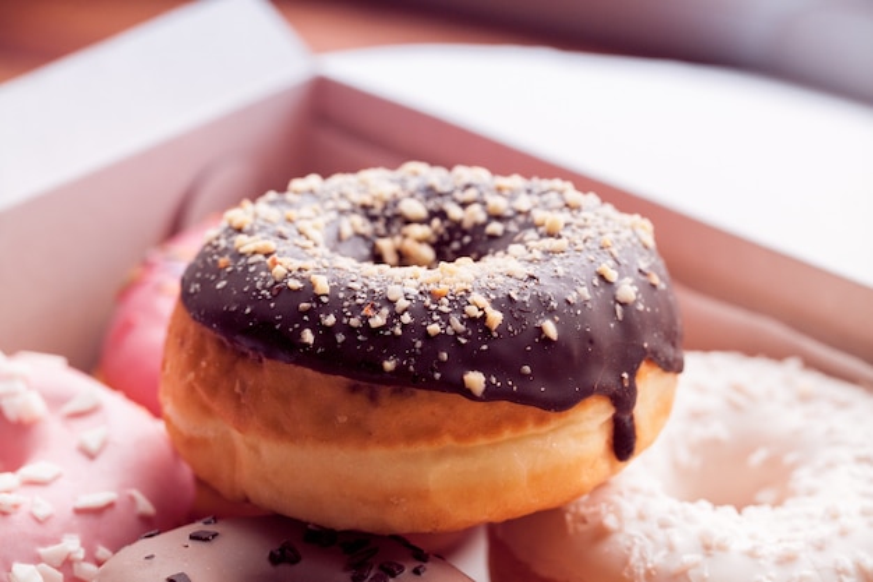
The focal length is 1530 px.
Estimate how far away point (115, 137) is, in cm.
35.9
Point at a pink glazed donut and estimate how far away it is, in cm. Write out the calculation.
Pixel: (147, 318)
Edges: (120, 390), (207, 219)
Apparent span = √((207 − 120)² + (390 − 219)²) = 192 px
Actual span ≈ 4.2 cm
Distance = focal length × actual span ÷ apparent span = 1530 × 4.2 ÷ 192 = 33.5 cm
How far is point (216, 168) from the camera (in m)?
0.388
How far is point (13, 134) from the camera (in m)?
0.345
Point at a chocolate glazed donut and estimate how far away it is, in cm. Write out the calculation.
Pixel: (444, 289)
Edges: (197, 260), (678, 318)
Apparent span = √((678 − 197)² + (318 − 260)²) = 484 px
Actual span ≈ 8.2 cm
Distance = focal length × actual span ÷ apparent span = 1530 × 8.2 ÷ 484 = 25.9 cm
